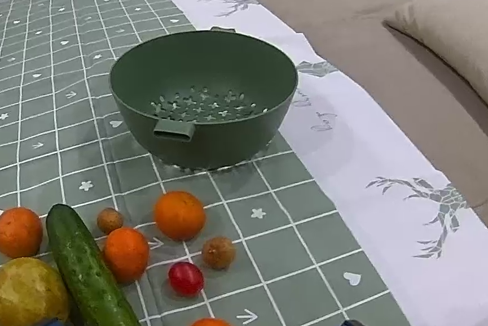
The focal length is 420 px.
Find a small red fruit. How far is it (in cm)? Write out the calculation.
Location: (186, 278)
Edges: (166, 279), (204, 279)
Span in the image = 204 - 166 = 38 px
Physical span ≈ 3.0 cm
Distance from the camera = focal length · physical span / span in the image = 420 · 3.0 / 38 = 33.2 cm
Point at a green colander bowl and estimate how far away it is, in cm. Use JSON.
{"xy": [203, 99], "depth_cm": 51.1}
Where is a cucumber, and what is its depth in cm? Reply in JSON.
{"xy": [99, 287], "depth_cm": 29.0}
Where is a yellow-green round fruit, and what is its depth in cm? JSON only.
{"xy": [27, 296], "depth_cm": 27.5}
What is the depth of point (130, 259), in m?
0.322
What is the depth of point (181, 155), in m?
0.390
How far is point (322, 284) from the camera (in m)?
0.337
